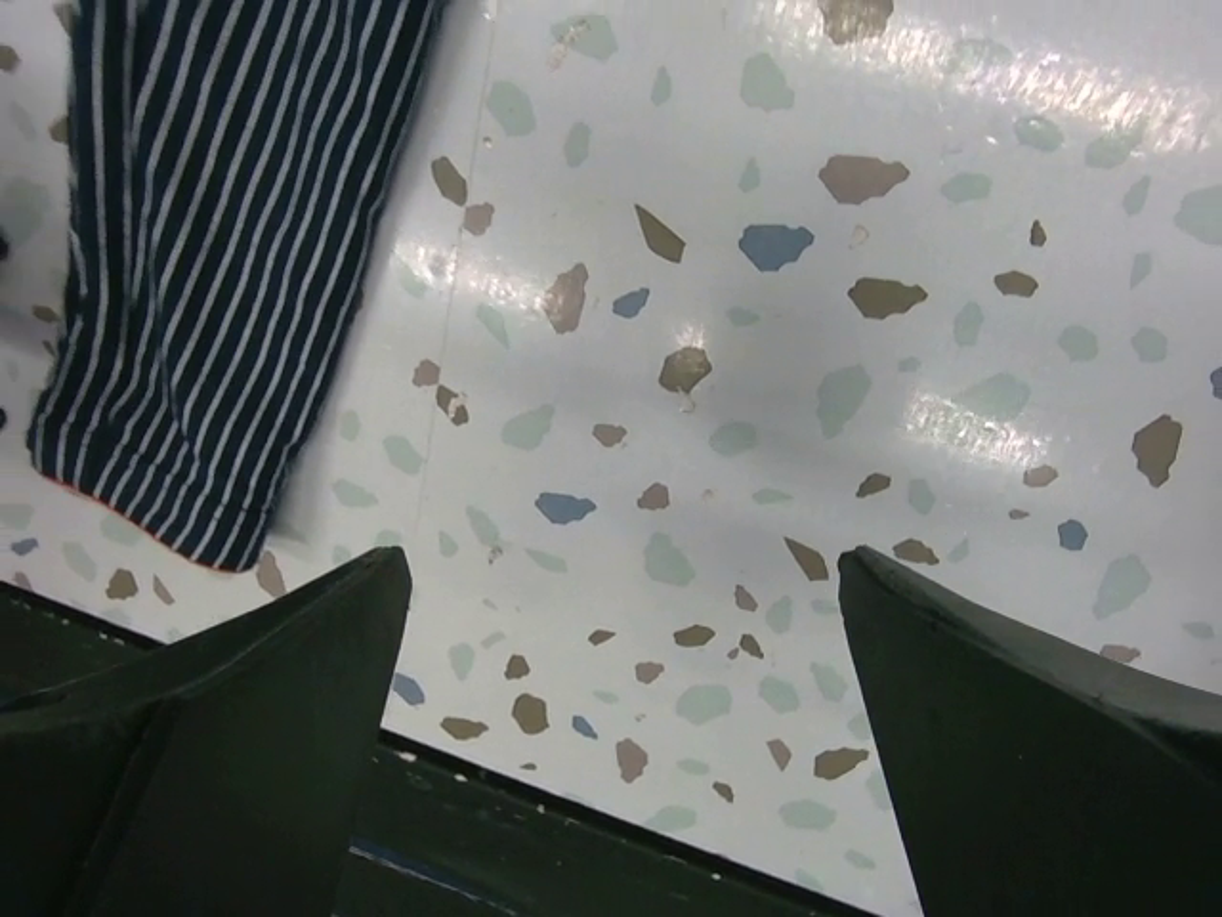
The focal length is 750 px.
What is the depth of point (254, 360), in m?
0.232
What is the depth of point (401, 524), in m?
0.261
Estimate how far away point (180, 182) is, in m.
0.208
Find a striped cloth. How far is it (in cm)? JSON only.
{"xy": [239, 125], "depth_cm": 20.3}
